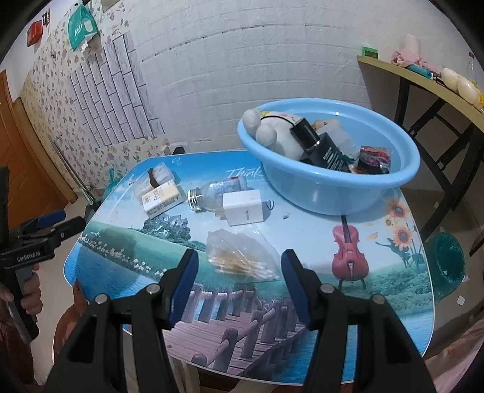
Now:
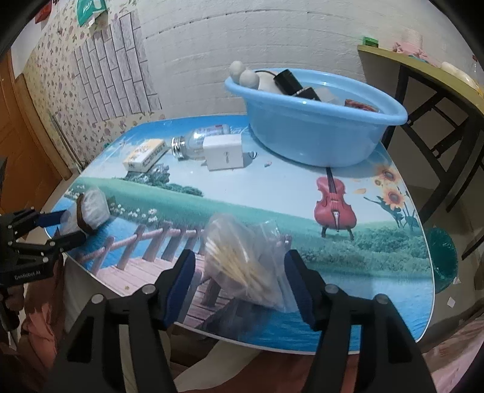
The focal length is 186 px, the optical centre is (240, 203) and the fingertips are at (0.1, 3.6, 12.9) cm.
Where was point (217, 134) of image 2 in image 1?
[235, 190]
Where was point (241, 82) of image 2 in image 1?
[258, 138]
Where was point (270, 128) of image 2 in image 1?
[287, 182]
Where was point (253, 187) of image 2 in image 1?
[274, 244]
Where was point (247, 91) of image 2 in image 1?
[266, 154]
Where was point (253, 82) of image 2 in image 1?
[271, 140]
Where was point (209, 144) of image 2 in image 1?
[229, 204]
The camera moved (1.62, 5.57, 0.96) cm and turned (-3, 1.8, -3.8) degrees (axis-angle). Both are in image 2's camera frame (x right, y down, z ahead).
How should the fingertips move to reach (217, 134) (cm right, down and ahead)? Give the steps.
Same point in image 1: (235, 190)
Lens distortion: small
Corrected for the turn = (235, 190) rotated by (3, -1.8, 3.8) degrees = (230, 180)
Disparity in y = 180 − 134 = 46 px
Pixels from centre = 180 − 203 = -23 px
Depth = (focal length × move down − pixels from centre × move ahead) ÷ disparity = (186 × 5.57 − (-23) × 0.96) ÷ 46 = (1036.02 − (-22.08)) ÷ 46 = 1058.1 ÷ 46 = 23.0 cm
Right of the camera ≈ -2.9 cm
Down from the camera ≈ -9.0 cm
Offset = (right, down, depth) − fingertips = (-2.9, -9.0, 23.0) − (0.1, 3.6, 12.9) = (-3.0, -12.6, 10.1) cm
Between the fingers? no
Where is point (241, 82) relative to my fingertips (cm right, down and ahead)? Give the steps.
Same point in image 1: (258, 138)
Lens distortion: too large to triangulate
Depth by eye ≈ 16.8 cm
Right of the camera ≈ 0.2 cm
Down from the camera ≈ -13.0 cm
Offset = (right, down, depth) − fingertips = (0.2, -13.0, 16.8) − (0.1, 3.6, 12.9) = (0.1, -16.6, 3.9) cm
Between the fingers? no
